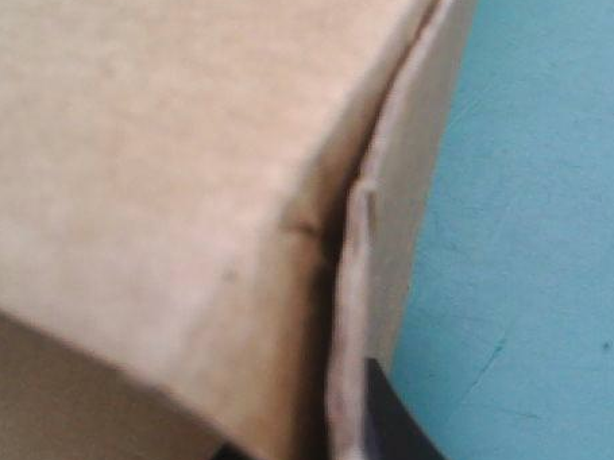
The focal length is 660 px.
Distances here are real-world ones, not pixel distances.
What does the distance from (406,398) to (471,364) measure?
0.089ft

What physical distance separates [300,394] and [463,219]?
17.9 centimetres

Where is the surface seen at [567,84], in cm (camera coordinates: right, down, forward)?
(10.9, -6.1, 28.0)

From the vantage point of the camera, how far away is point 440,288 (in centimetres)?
25.9

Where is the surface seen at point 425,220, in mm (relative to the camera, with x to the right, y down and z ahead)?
(48, -4, 270)

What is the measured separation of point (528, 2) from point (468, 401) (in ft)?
0.587

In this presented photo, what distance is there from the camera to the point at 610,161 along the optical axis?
10.39 inches

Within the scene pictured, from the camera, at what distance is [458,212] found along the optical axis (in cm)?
26.9

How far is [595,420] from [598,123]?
4.64 inches

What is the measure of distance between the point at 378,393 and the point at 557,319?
16.5 cm

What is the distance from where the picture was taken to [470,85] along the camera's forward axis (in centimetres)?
28.9

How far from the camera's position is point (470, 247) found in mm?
263

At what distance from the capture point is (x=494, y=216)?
26.5cm

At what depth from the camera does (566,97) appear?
0.278 metres

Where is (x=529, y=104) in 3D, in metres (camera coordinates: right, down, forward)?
(0.094, -0.053, 0.280)

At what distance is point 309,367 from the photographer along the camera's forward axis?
0.107 meters

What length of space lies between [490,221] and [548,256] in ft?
0.084

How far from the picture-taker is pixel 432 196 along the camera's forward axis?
0.274 meters
